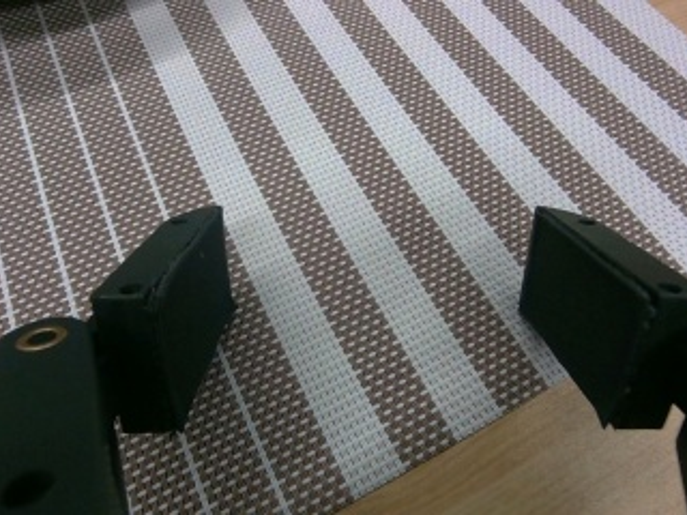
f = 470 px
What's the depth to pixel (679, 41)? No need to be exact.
14 centimeters
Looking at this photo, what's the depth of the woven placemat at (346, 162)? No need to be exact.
12 centimeters
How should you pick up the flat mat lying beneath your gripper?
Pinch it gently by an edge and lift it slowly so that it doesn't crease or drag.
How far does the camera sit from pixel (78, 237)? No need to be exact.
11 centimeters
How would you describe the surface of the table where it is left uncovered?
It is a light brown surface with a wood-like grain.
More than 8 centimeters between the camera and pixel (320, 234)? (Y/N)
Y
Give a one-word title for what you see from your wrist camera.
Stripes
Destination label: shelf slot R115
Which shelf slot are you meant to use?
Slot R115
